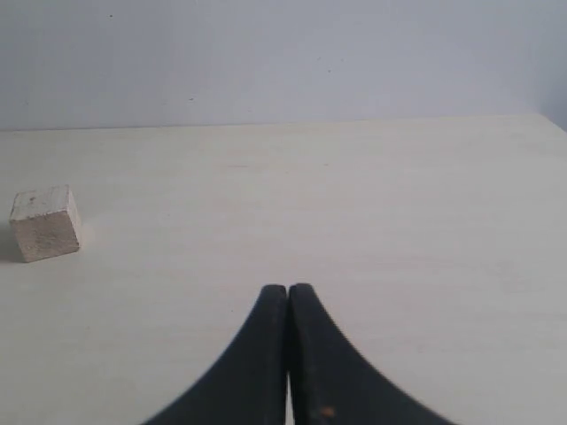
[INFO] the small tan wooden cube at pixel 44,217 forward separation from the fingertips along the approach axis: 27.8 cm
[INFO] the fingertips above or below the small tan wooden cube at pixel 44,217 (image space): below
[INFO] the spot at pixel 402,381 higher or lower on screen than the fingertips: lower
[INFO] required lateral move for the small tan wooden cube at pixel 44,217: left
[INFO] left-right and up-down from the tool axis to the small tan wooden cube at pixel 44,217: left by 21.9 cm and down by 8.8 cm
